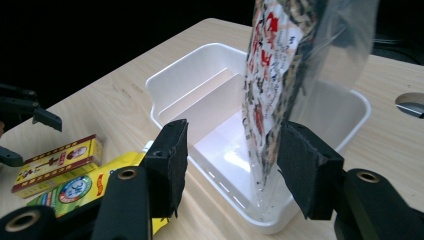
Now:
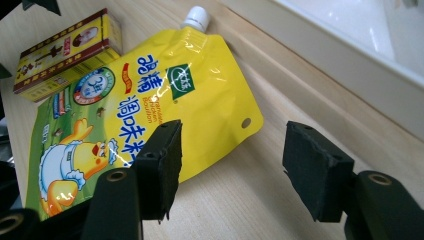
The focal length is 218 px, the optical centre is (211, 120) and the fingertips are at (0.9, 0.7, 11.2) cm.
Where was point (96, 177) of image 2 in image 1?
out of view
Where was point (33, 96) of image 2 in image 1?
[25, 194]
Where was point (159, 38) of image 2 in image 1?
[126, 157]
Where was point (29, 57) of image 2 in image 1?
[31, 164]
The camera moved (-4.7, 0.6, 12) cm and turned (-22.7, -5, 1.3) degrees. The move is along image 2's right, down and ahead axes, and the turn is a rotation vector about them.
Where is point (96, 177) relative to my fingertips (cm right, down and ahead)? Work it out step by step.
Match in image 1: out of view, so can't triangulate
Depth ≈ 15.4 cm
Right of the camera = (x - centre x) × depth / focal length = (96 - 211) × 15.4 / 218 = -8.1 cm
Down from the camera = (y - centre y) × depth / focal length = (177 - 120) × 15.4 / 218 = 4.0 cm
Offset = (right, down, depth) - fingertips = (-8.1, 4.0, 15.4) - (0.9, 0.7, 11.2) = (-9.0, 3.3, 4.2) cm
Between the fingers? no
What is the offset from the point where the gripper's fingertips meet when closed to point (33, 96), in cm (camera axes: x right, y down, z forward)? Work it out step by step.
Match in image 1: (25, 194)
Lens distortion: small
With the camera's turn undone = (25, 194) rotated by (22.7, 5, -1.3) degrees = (65, 107)
Shift in x = 65 - 33 = 32 px
Pixels from centre = 65 - 211 = -146 px
Depth = (focal length × move right - pixels from centre × move ahead) / shift = (218 × (-4.7) - (-146) × 12) / 32 = (-1024.6 - (-1752)) / 32 = 727.4 / 32 = 22.7 cm
Right of the camera ≈ -18.8 cm
Down from the camera ≈ -2.5 cm
Offset = (right, down, depth) - fingertips = (-18.8, -2.5, 22.7) - (0.9, 0.7, 11.2) = (-19.7, -3.2, 11.5) cm
Between the fingers? no
